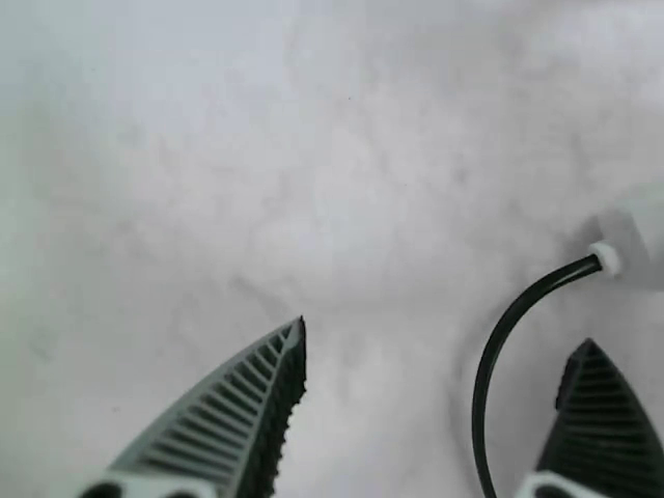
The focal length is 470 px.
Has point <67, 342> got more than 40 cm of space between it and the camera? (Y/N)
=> N
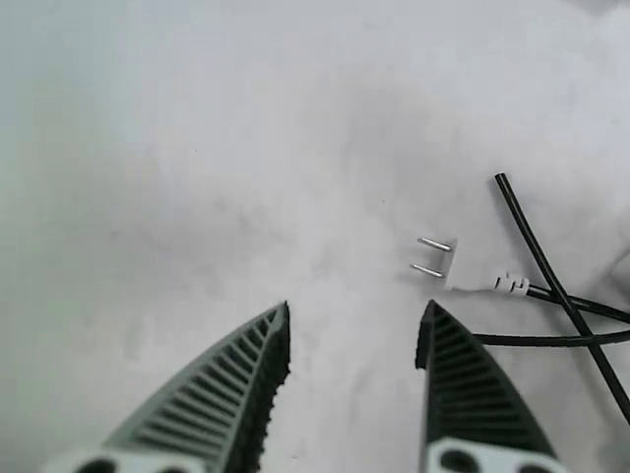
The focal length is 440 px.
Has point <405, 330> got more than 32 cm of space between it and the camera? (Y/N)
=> N
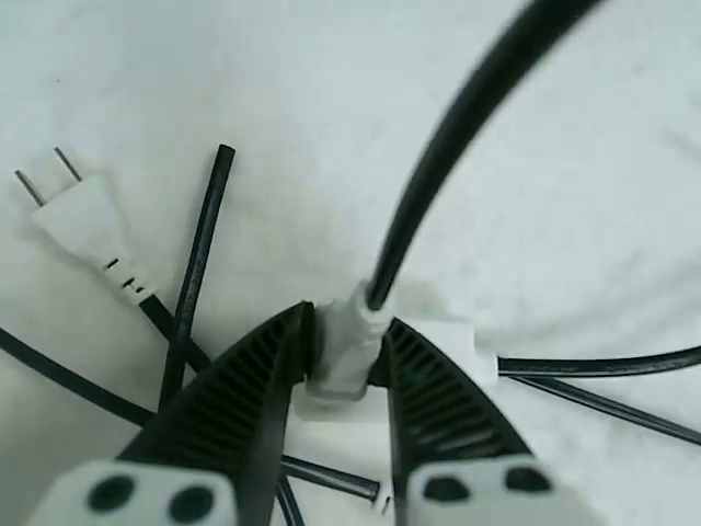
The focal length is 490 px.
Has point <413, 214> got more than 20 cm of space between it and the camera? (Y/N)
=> N
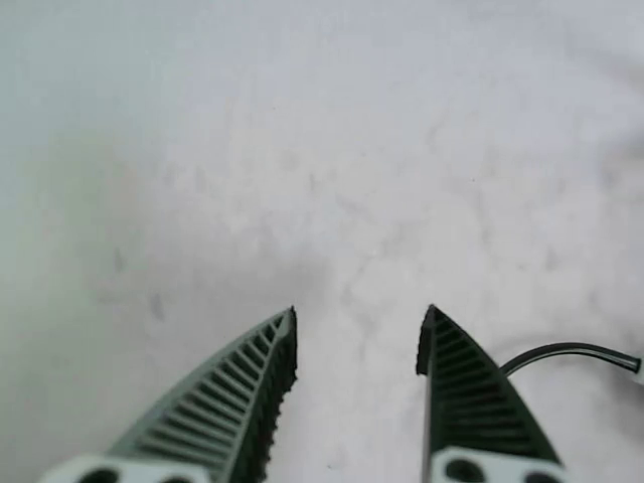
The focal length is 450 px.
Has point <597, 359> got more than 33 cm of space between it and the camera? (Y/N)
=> N
